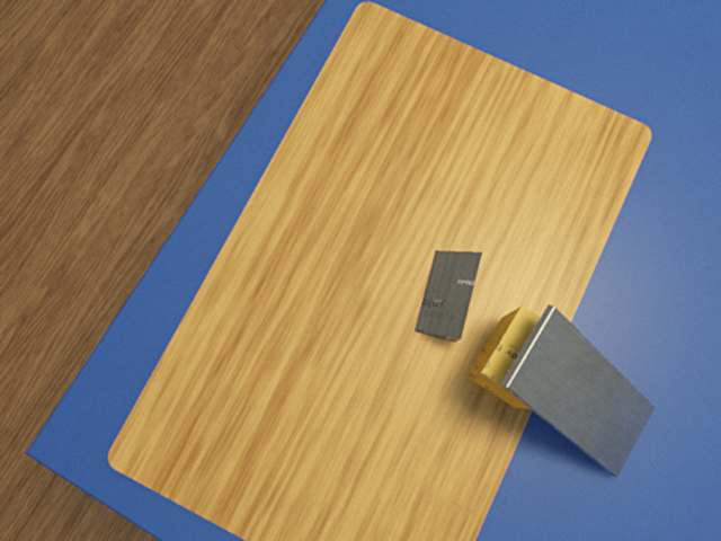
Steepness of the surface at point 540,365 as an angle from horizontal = 38 degrees
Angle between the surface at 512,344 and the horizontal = 0 degrees
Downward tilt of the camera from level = 79 degrees
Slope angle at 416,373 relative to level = 0 degrees
